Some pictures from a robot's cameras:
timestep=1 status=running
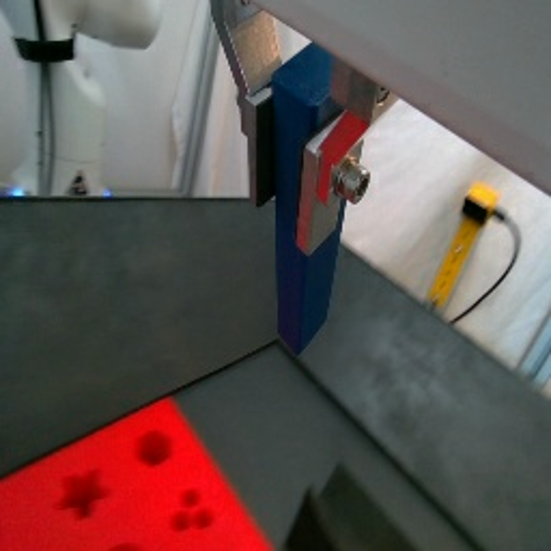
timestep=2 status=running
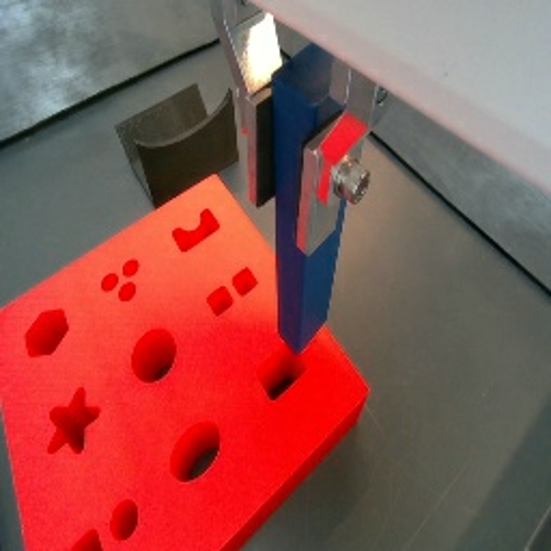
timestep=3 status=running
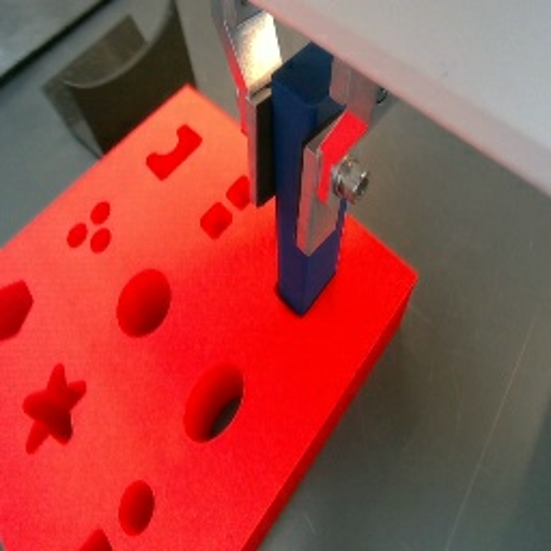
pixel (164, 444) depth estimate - 7 inches
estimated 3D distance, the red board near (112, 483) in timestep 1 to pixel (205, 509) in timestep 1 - 3 inches
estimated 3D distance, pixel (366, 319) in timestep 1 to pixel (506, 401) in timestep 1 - 9 inches
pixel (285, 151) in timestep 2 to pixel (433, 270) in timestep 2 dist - 11 inches
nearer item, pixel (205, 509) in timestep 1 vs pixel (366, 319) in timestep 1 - pixel (205, 509) in timestep 1
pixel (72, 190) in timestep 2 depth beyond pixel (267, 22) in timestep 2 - 12 inches
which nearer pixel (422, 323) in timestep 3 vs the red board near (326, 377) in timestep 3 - the red board near (326, 377) in timestep 3
